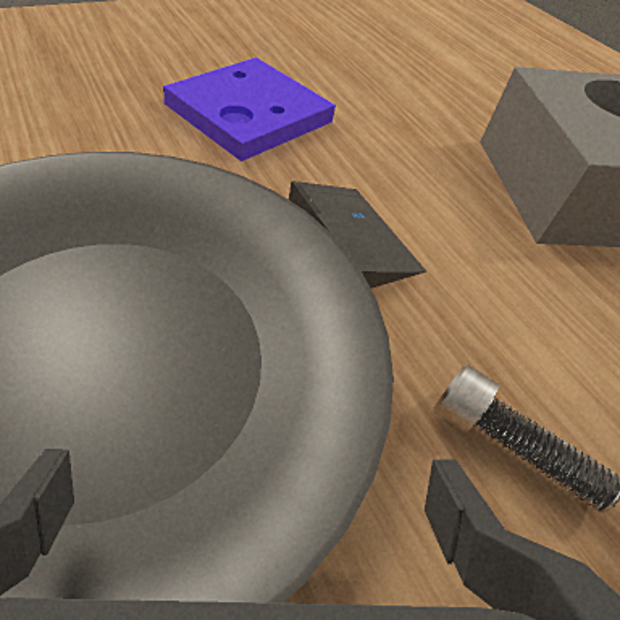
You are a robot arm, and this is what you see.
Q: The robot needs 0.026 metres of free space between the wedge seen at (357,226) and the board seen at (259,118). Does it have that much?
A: Yes
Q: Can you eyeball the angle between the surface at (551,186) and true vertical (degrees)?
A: About 0 degrees
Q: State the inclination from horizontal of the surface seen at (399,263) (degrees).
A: About 20 degrees
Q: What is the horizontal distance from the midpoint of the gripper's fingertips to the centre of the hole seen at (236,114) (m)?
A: About 0.249 metres
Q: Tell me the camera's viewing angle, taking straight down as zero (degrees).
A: About 41 degrees
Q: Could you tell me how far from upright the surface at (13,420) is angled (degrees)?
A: About 90 degrees
